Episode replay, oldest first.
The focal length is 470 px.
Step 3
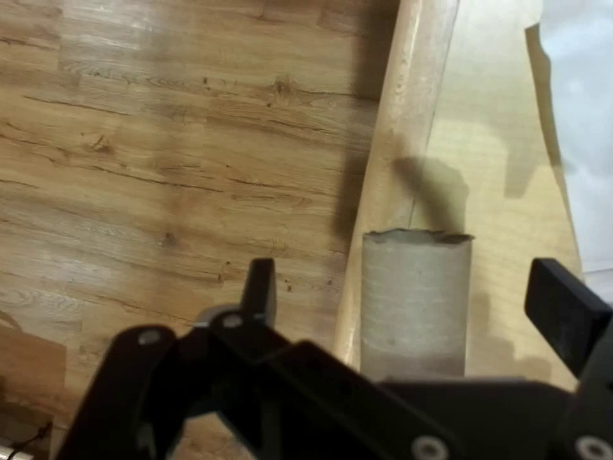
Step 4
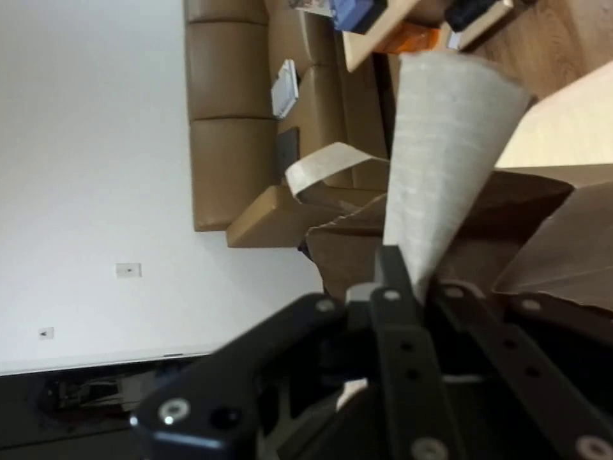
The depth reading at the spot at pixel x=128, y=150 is 2713 mm.
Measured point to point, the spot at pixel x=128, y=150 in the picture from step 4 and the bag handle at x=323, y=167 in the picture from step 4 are 2641 mm apart.
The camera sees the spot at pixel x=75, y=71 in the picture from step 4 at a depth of 2721 mm.
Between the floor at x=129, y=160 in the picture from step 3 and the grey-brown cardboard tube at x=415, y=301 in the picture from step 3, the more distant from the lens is the floor.
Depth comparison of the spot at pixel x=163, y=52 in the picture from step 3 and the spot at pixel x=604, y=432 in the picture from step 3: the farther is the spot at pixel x=163, y=52 in the picture from step 3.
